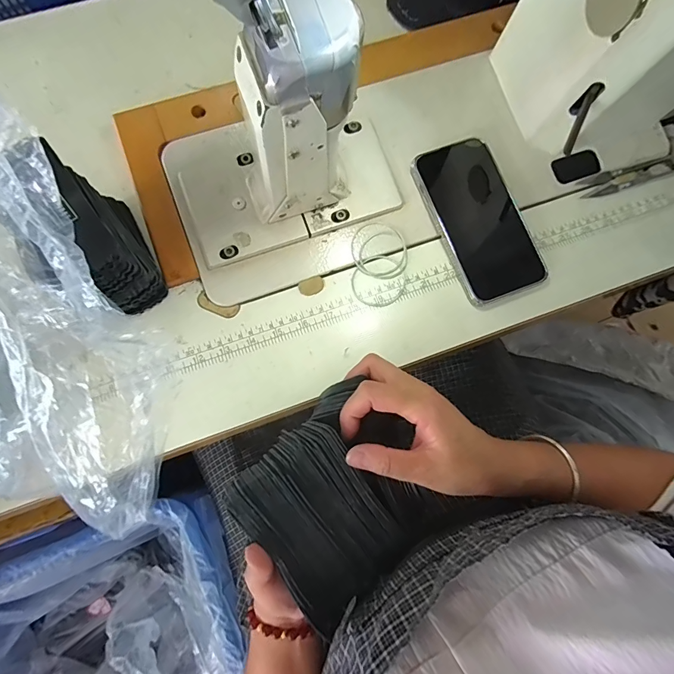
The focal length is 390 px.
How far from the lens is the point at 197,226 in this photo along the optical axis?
14.58 inches

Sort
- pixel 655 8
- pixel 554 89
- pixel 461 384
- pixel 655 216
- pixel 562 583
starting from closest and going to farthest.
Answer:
pixel 562 583 → pixel 655 8 → pixel 554 89 → pixel 655 216 → pixel 461 384

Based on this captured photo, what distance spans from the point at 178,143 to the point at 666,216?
1.648 ft

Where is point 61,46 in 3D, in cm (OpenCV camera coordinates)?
(-32.3, -34.0, 45.2)

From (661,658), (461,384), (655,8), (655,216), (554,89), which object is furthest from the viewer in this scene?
(461,384)

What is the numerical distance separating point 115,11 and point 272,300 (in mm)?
423

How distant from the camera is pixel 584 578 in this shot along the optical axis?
8.44 inches

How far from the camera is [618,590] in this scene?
20.6 centimetres

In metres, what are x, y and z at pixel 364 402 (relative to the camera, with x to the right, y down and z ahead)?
(0.020, 0.046, 0.272)

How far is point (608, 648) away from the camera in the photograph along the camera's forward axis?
182mm

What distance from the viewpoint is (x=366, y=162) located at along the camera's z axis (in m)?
0.386

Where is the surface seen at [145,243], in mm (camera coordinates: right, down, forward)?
(-186, -91, 374)

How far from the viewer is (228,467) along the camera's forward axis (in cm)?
50.8

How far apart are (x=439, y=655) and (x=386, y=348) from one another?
0.725ft

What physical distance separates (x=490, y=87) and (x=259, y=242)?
0.988 ft

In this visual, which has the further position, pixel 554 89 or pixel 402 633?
pixel 554 89

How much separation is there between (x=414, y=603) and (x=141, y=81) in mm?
563

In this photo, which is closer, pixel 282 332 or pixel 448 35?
pixel 282 332

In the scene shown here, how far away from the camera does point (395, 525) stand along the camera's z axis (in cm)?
28.5

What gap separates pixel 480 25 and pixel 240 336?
1.405ft

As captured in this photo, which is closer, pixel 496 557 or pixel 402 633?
pixel 402 633

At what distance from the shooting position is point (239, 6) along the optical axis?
184 mm

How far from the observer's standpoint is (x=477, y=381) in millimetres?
538
